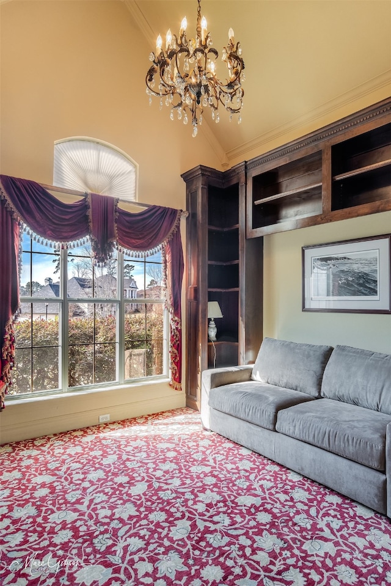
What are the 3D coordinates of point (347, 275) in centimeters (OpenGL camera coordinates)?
(154, 18, -362)

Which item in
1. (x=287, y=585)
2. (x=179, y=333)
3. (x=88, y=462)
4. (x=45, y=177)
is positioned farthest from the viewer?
(x=179, y=333)

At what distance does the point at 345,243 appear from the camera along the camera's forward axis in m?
3.62

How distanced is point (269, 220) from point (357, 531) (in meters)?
3.21

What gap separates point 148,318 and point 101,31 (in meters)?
3.33

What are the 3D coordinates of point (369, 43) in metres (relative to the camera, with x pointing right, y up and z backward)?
(1.54, 2.21, -3.17)

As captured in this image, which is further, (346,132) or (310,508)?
(346,132)

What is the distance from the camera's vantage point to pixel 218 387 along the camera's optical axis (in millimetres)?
3775

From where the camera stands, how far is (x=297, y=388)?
352cm

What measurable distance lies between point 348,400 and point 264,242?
2.17 metres

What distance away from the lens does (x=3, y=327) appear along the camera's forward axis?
11.0 ft

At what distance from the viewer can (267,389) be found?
3.54 metres

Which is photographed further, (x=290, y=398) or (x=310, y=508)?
(x=290, y=398)

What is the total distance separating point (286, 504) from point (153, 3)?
508cm

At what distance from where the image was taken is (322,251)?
3.84m

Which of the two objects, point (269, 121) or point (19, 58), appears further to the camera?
point (269, 121)

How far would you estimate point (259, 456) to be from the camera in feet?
10.6

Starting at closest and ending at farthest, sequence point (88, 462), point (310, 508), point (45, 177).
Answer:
point (310, 508), point (88, 462), point (45, 177)

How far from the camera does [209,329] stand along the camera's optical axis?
4480 mm

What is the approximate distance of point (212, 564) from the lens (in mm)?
1897

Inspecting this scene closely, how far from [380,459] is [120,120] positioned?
4.20 metres

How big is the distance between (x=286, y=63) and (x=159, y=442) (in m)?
4.07

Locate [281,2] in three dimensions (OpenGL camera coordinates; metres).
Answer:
(0.80, 2.72, -3.35)
